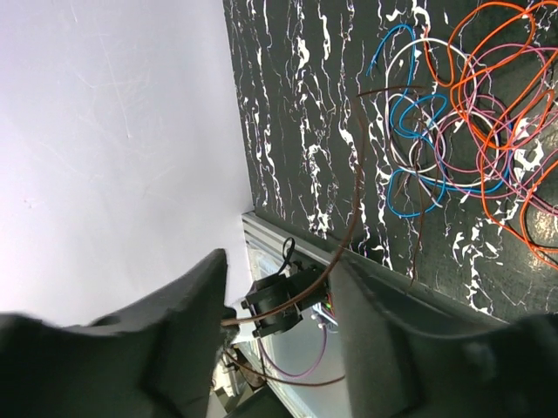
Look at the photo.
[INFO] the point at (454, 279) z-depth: 0.378 metres.
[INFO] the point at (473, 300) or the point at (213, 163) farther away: The point at (213, 163).
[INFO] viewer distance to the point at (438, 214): 0.371 metres.
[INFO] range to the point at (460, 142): 0.327 metres.
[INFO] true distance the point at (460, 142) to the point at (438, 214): 0.083 metres.
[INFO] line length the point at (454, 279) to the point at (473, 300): 0.027 metres.
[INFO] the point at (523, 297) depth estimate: 0.318 metres.
